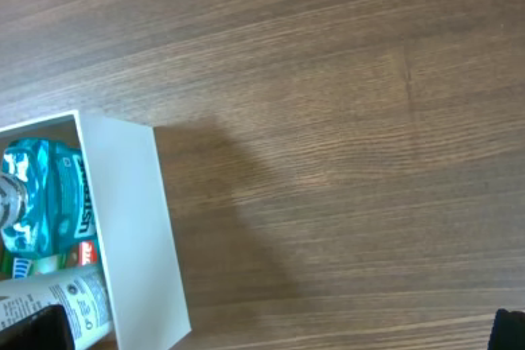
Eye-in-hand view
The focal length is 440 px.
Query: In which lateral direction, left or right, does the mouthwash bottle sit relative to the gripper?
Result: Left
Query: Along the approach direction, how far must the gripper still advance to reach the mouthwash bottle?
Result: 0.148m
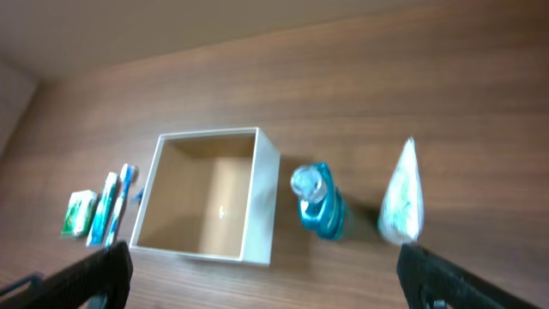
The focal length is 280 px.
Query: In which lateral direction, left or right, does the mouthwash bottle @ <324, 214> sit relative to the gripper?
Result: Right
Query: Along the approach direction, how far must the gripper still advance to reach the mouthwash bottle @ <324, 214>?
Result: 0.185m
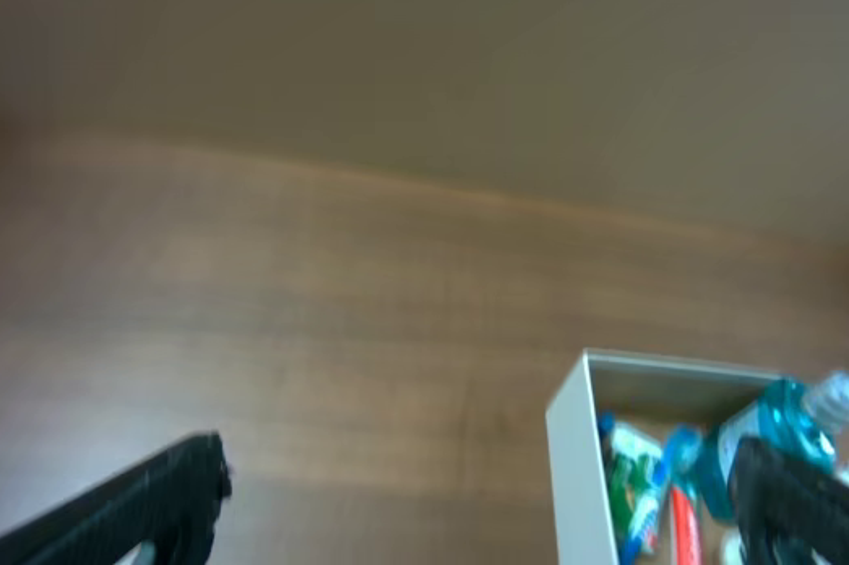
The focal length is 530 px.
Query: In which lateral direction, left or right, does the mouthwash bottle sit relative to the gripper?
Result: Right
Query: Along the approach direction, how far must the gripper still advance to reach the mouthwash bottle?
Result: 0.219m
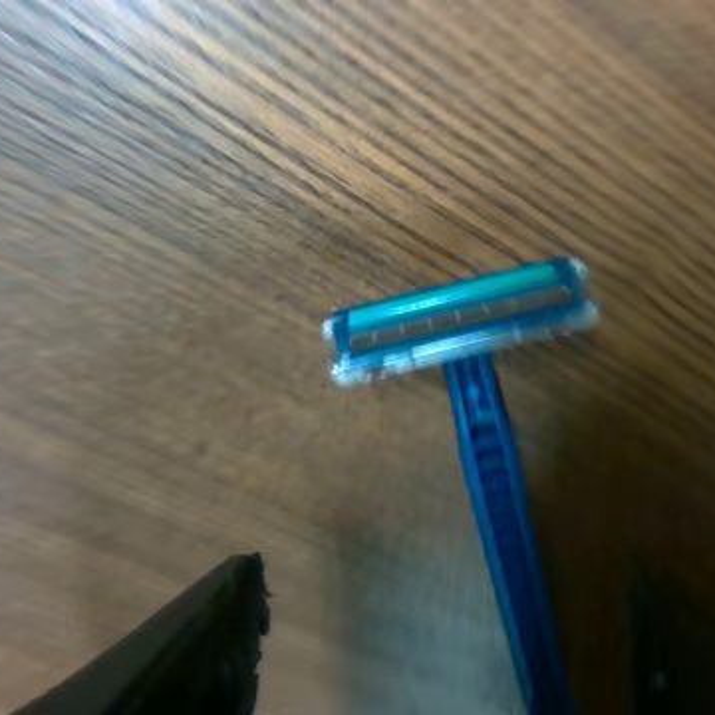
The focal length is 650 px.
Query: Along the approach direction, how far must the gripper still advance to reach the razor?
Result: 0.036m
